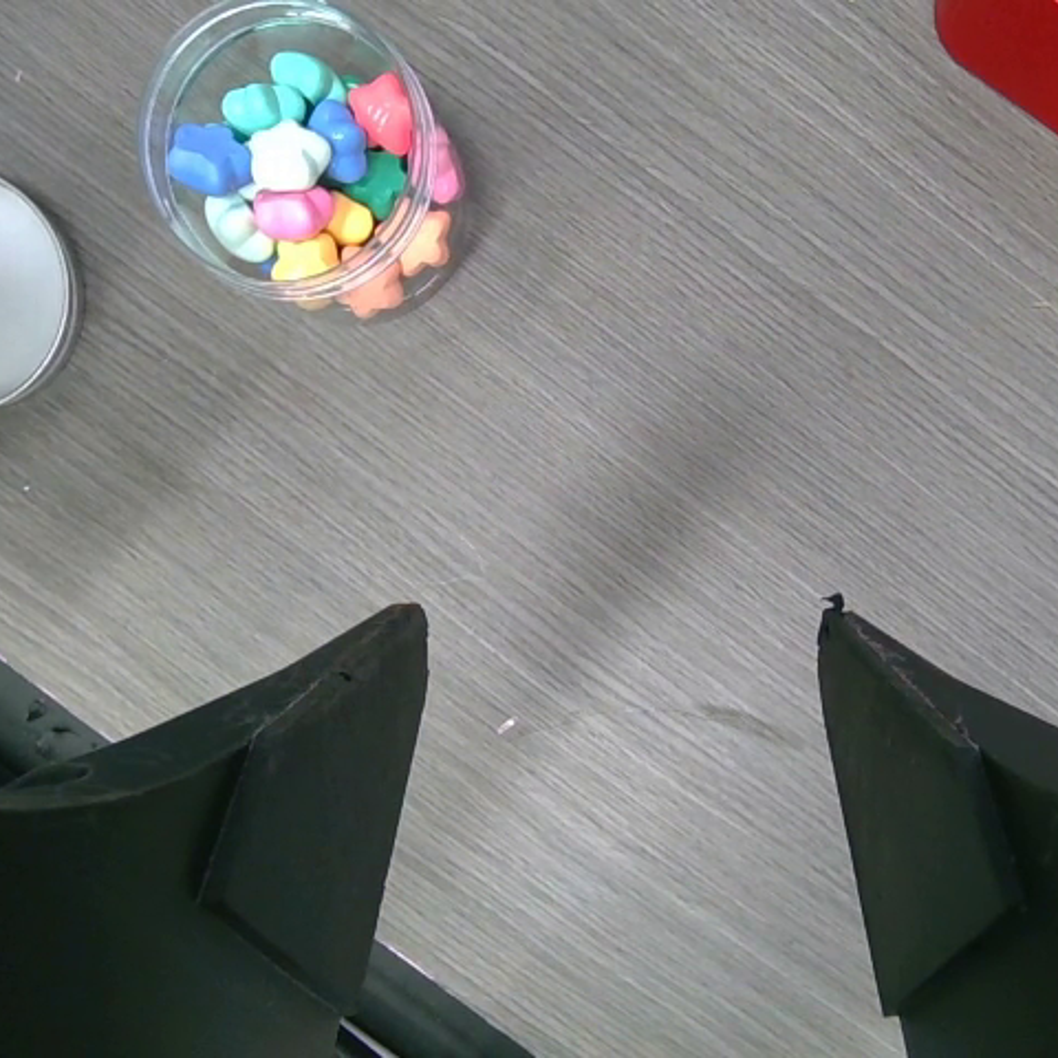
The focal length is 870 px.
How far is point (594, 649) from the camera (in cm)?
31.0
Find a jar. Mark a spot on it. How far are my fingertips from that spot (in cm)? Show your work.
Where the fingertips would meet: at (619, 633), depth ≈ 14.9 cm
Jar: at (223, 49), depth ≈ 25.3 cm
Ahead = object depth - fingertip depth = 25.3 - 14.9 = 10.4 cm
Right of the fingertips ≈ -11.9 cm
Down from the fingertips ≈ -16.0 cm
Straight-line distance = √(ahead² + right² + down²) = √(10.4² + (-11.9)² + (-16.0)²) = 22.5 cm
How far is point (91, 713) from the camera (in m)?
0.314
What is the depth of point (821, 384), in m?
0.302
